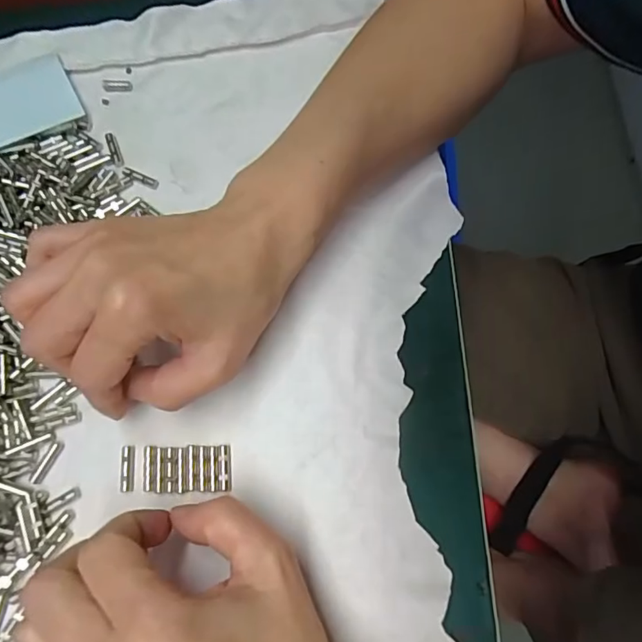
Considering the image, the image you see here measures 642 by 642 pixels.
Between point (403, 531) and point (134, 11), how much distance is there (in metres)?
0.325

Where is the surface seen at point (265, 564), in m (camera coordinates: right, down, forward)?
(-0.021, 0.090, 0.185)

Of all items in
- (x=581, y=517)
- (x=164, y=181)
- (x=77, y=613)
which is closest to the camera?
(x=77, y=613)

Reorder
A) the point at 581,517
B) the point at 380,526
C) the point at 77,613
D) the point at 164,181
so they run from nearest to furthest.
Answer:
the point at 77,613 < the point at 380,526 < the point at 164,181 < the point at 581,517

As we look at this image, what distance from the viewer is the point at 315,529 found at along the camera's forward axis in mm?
223

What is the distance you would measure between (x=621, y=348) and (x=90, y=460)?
1.327 ft

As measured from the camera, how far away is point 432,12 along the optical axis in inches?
9.19

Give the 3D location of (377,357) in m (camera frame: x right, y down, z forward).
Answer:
(0.027, 0.018, 0.242)

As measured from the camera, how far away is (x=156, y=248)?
19.1 cm

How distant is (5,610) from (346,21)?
1.134 ft

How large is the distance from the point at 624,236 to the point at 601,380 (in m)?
0.145

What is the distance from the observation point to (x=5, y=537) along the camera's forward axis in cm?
21.9

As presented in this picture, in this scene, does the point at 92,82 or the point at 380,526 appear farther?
the point at 92,82

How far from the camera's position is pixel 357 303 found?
0.251 meters

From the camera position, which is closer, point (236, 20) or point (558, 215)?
point (236, 20)

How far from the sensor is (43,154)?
0.275 metres

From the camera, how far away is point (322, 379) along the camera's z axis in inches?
9.47

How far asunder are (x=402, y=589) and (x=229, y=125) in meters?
0.253

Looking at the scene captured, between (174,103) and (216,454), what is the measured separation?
0.199 m

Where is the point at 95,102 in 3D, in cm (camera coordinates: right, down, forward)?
(-12.9, -12.5, 28.6)

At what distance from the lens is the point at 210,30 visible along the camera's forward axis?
0.297 m

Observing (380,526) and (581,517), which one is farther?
(581,517)

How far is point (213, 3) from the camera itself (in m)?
0.302
